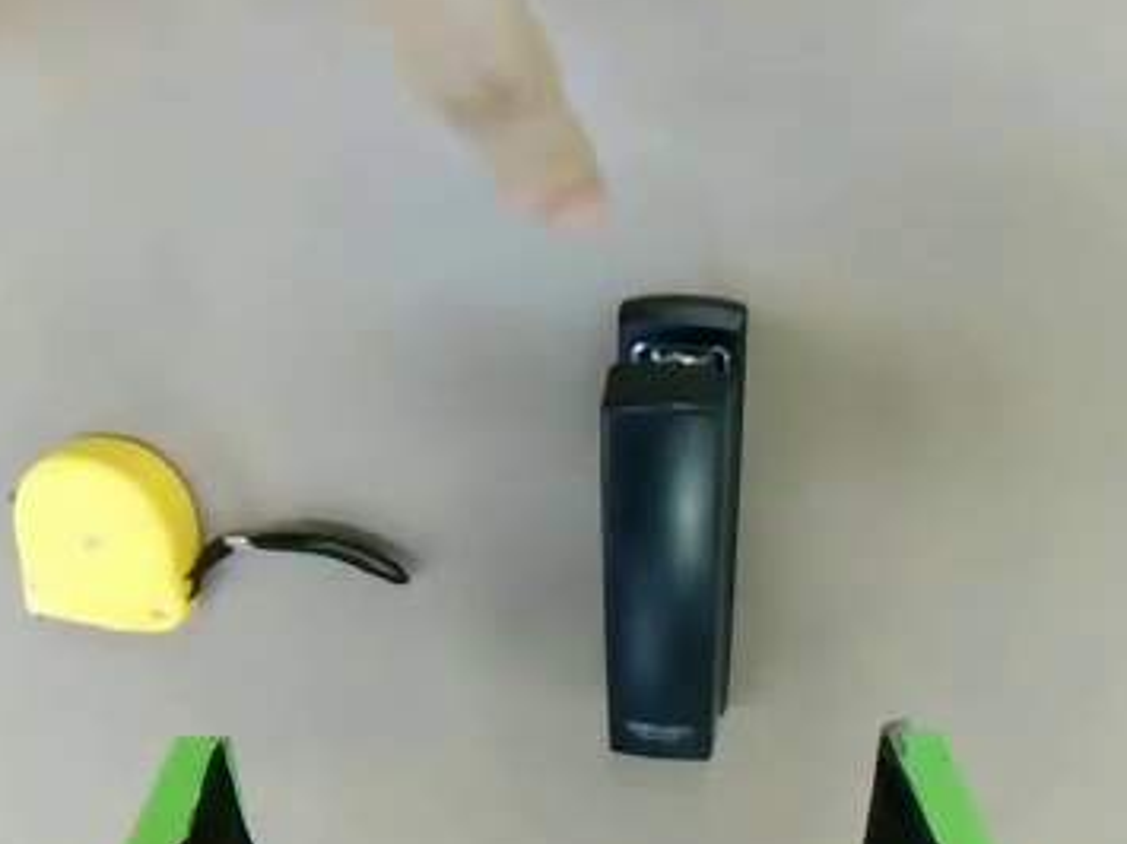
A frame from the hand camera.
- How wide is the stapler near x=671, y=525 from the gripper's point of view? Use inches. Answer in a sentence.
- The width of the stapler near x=671, y=525 is 1.2 inches.
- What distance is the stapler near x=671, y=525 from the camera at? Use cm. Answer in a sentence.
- Seen from the camera, the stapler near x=671, y=525 lies at a depth of 25.4 centimeters.
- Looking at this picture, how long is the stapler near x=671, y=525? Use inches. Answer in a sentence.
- In the real world, the longest dimension of the stapler near x=671, y=525 is about 4.7 inches.
